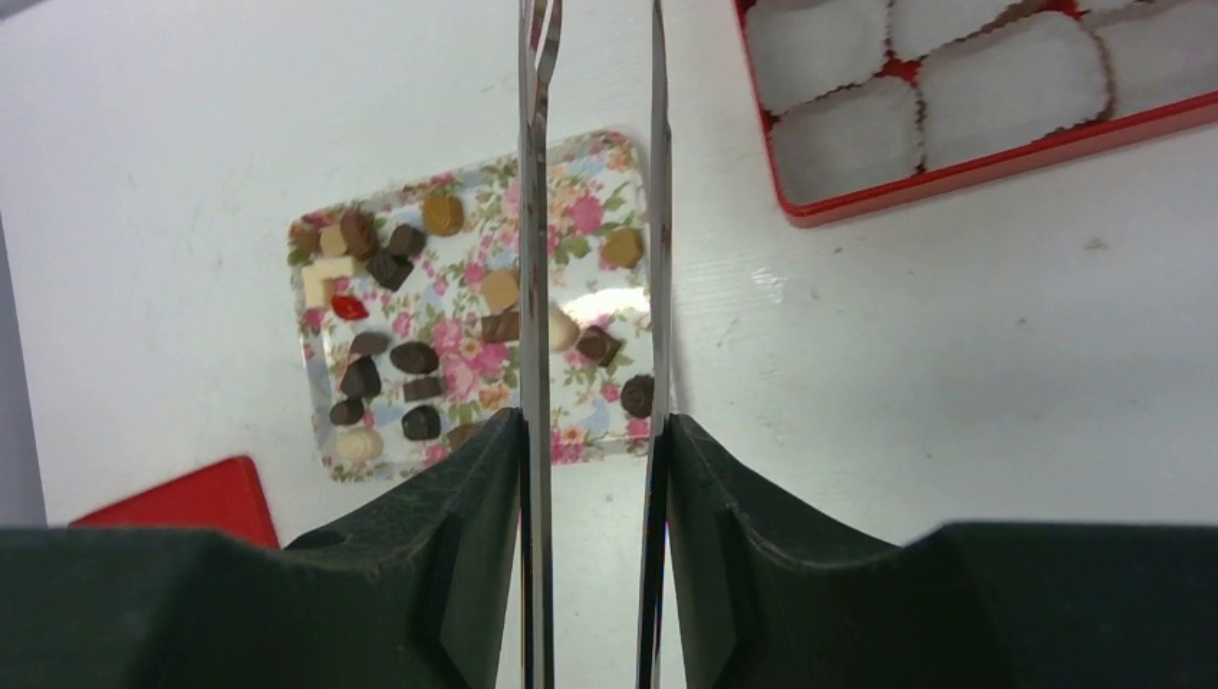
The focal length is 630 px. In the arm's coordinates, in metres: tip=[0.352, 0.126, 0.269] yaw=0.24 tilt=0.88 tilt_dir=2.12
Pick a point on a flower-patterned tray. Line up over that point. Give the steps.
Flower-patterned tray: at (433, 309)
Spot straight below the gripper: (739, 354)
Gap right in the image ≈ -0.225 m
Gap up in the image ≈ 0.027 m
Image right, in the arm's axes = (cos(yaw), sin(yaw)) = (cos(0.24), sin(0.24)) = (0.971, 0.238)
Image up, in the arm's axes = (-sin(yaw), cos(yaw)) = (-0.238, 0.971)
Move = gap right × image right + gap up × image up = -0.225 × (0.971, 0.238) + 0.027 × (-0.238, 0.971) = (-0.225, -0.027) m
Target = tip + move = (0.352, 0.126) + (-0.225, -0.027) = (0.127, 0.099) m
Length of the move = √((-0.225)² + (-0.027)²) = 0.227 m
Lined up before the move (within 0.02 m)? 0.227 ≥ 0.02, so no
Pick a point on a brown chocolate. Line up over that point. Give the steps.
Brown chocolate: at (412, 355)
Spot straight below the gripper: (739, 354)
Gap right in the image ≈ -0.233 m
Gap up in the image ≈ -0.006 m
Image right, in the arm's axes = (cos(yaw), sin(yaw)) = (cos(0.24), sin(0.24)) = (0.971, 0.238)
Image up, in the arm's axes = (-sin(yaw), cos(yaw)) = (-0.238, 0.971)
Move = gap right × image right + gap up × image up = -0.233 × (0.971, 0.238) + (-0.006) × (-0.238, 0.971) = (-0.225, -0.061) m
Target = tip + move = (0.352, 0.126) + (-0.225, -0.061) = (0.127, 0.065) m
Length of the move = √((-0.225)² + (-0.061)²) = 0.233 m
Lined up before the move (within 0.02 m)? 0.233 ≥ 0.02, so no
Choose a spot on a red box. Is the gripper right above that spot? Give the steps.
Red box: at (1093, 137)
Spot straight below the gripper: (739, 354)
Gap right in the image ≈ 0.171 m
Gap up in the image ≈ 0.110 m
Image right, in the arm's axes = (cos(yaw), sin(yaw)) = (cos(0.24), sin(0.24)) = (0.971, 0.238)
Image up, in the arm's axes = (-sin(yaw), cos(yaw)) = (-0.238, 0.971)
Move = gap right × image right + gap up × image up = 0.171 × (0.971, 0.238) + 0.110 × (-0.238, 0.971) = (0.140, 0.148) m
Target = tip + move = (0.352, 0.126) + (0.140, 0.148) = (0.492, 0.274) m
Length of the move = √(0.140² + 0.148²) = 0.204 m
Lined up (within 0.02 m)? 0.204 ≥ 0.02, so no
